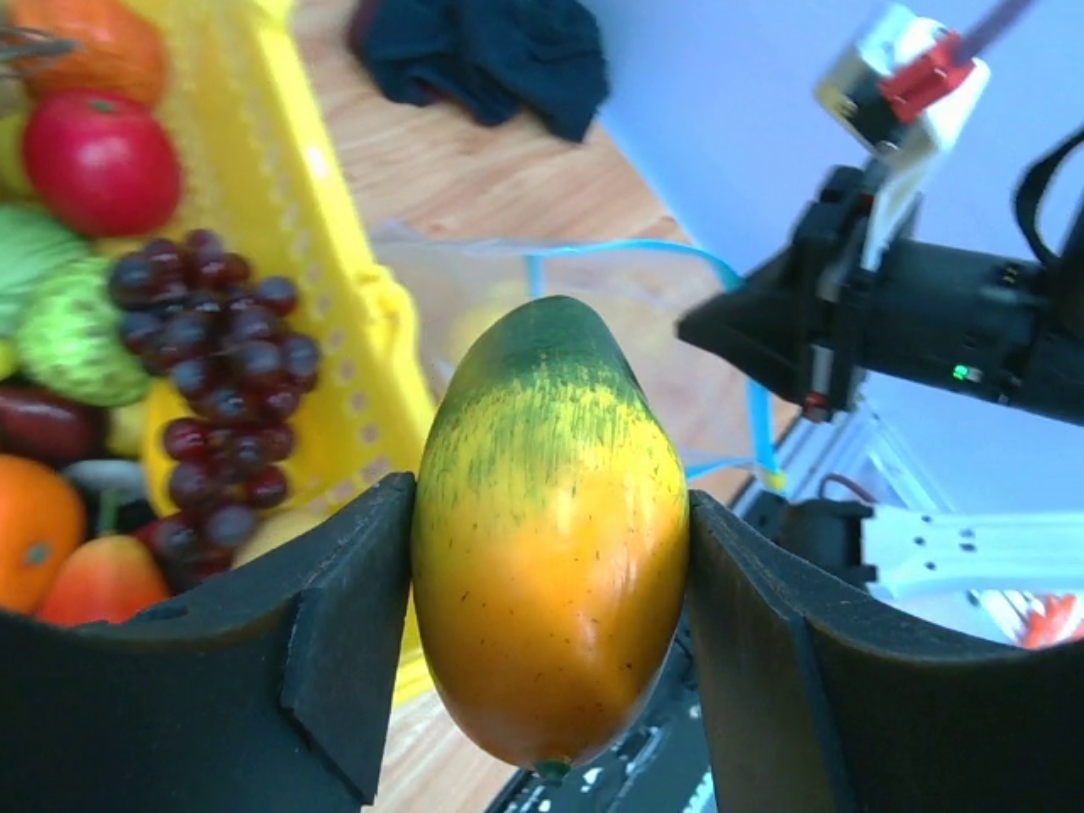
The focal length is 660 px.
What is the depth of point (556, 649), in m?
0.108
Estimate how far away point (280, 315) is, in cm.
31.2
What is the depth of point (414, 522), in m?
0.131
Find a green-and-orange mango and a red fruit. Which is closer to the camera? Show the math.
Green-and-orange mango: at (547, 508), depth ≈ 11.3 cm
Red fruit: at (97, 156), depth ≈ 35.1 cm
Comparison: 11.3 < 35.1
Closer to the camera: green-and-orange mango
